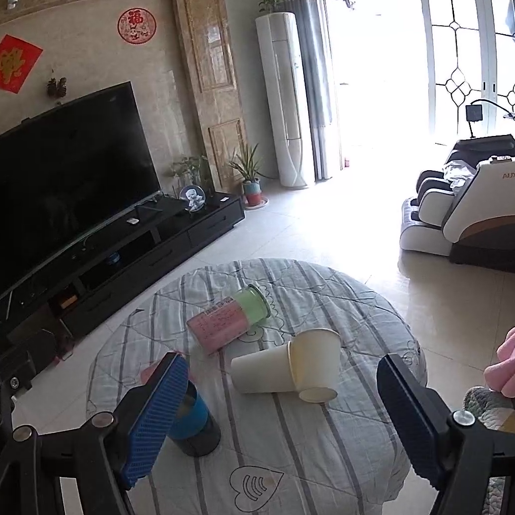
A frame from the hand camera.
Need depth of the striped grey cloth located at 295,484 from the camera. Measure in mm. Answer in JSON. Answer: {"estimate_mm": 305}
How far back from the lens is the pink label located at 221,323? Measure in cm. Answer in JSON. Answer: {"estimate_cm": 47.0}
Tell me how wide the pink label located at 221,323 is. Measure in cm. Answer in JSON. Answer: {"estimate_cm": 8.4}
